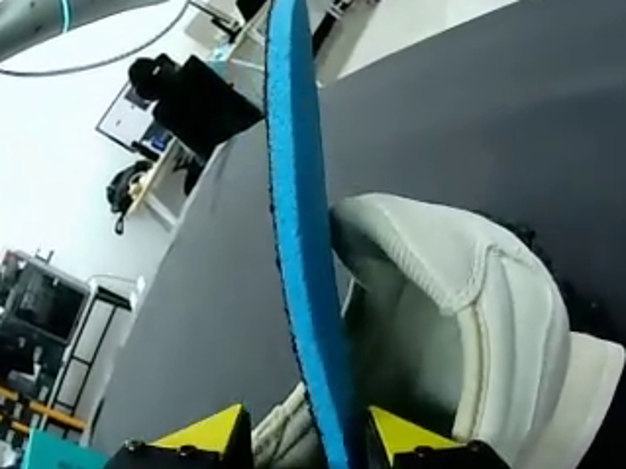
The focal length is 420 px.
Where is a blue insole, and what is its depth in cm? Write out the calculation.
Pixel: (307, 244)
Endpoints: (282, 282), (334, 274)
Apparent span = sqrt((334 - 282)^2 + (282 - 274)^2) = 53 px
Physical span ≈ 1.3 cm
Depth = focal length * physical span / apparent span = 420 * 1.3 / 53 = 10.3 cm
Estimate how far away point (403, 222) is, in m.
0.10
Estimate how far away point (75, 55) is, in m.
2.49
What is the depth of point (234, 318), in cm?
42.9
